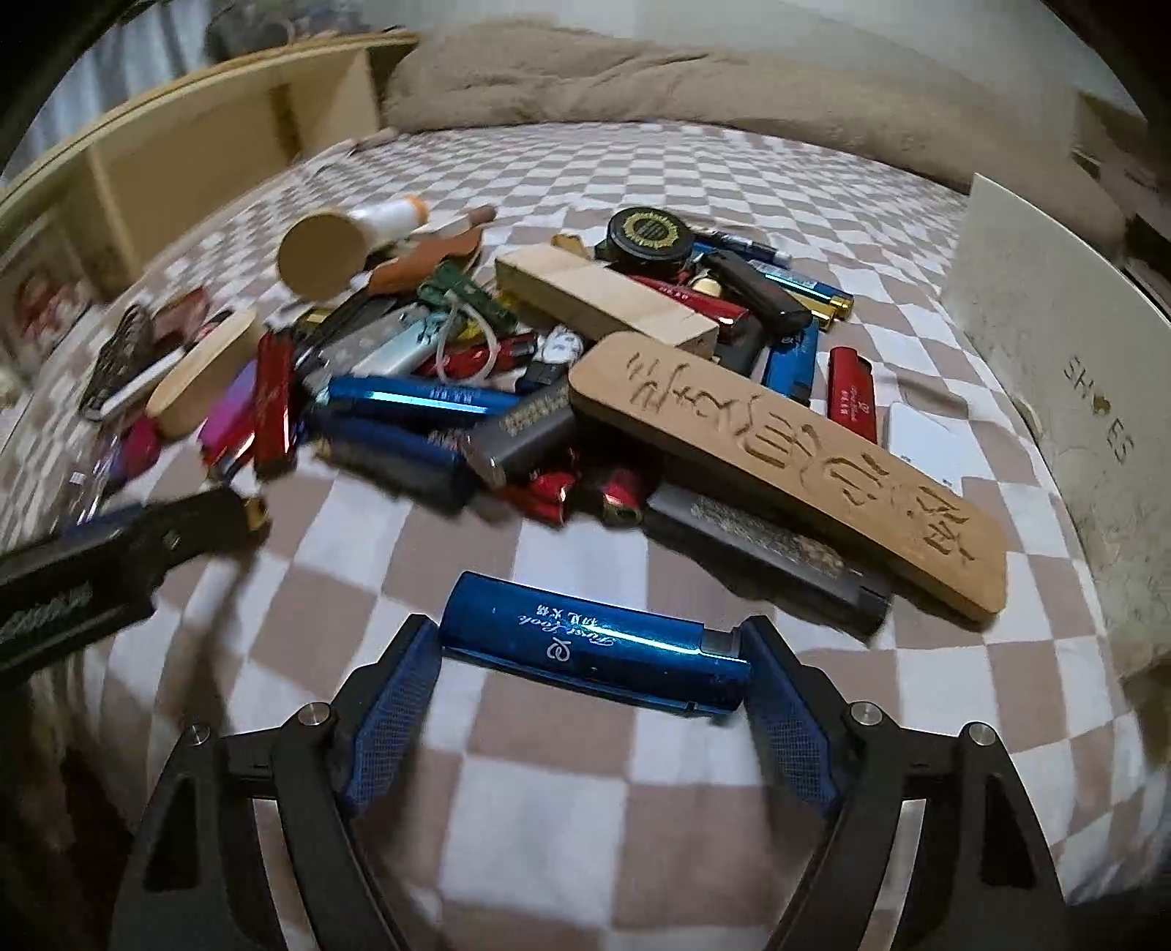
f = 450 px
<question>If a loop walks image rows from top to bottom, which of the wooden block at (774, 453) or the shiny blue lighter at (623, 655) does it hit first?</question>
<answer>the wooden block</answer>
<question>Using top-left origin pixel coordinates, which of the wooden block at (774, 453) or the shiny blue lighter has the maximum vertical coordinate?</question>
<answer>the shiny blue lighter</answer>
